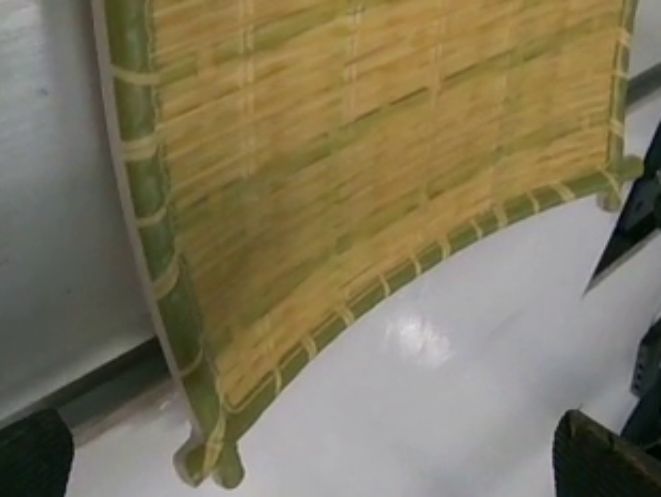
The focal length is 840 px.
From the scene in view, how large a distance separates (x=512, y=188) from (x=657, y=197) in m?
0.20

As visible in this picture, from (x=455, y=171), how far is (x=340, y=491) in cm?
15.9

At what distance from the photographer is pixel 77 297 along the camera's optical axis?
7.32 inches

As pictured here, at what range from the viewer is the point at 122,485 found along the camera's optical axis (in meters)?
0.23

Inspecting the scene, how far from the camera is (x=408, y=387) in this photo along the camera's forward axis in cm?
35.2

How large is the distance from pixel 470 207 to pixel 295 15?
12.0cm

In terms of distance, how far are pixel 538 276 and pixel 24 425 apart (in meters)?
0.31

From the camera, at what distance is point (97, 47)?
0.16 meters

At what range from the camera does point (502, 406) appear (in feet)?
1.56

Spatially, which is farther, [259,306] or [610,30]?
[610,30]

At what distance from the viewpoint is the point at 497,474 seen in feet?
1.81

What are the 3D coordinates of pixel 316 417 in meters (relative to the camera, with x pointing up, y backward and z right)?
(-0.061, -0.299, -0.005)

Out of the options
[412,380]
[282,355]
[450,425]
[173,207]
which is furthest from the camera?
[450,425]

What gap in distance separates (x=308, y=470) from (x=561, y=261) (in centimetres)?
17.6

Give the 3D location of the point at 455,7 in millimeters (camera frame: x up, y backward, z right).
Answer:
(65, -233, 34)

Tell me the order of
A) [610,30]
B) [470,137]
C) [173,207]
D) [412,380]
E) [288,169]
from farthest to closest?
1. [412,380]
2. [610,30]
3. [470,137]
4. [288,169]
5. [173,207]

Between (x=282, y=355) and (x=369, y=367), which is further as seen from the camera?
(x=369, y=367)

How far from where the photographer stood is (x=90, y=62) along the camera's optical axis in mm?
159

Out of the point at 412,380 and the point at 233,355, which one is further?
the point at 412,380

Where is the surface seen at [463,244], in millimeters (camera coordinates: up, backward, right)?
(1, -292, 46)

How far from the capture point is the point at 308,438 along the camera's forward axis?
11.96 inches

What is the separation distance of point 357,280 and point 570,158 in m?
0.11

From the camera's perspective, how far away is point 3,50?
5.70 inches
